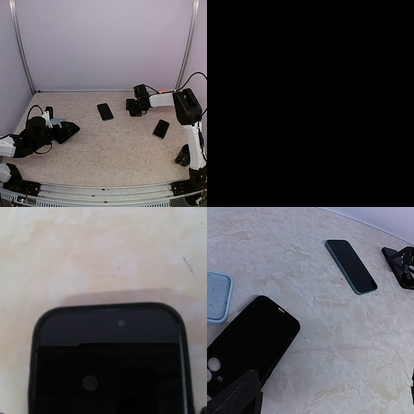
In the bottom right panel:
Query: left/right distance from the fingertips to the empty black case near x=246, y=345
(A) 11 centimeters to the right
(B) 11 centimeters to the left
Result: (B)
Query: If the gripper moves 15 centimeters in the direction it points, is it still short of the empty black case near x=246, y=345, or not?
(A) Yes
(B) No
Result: (B)
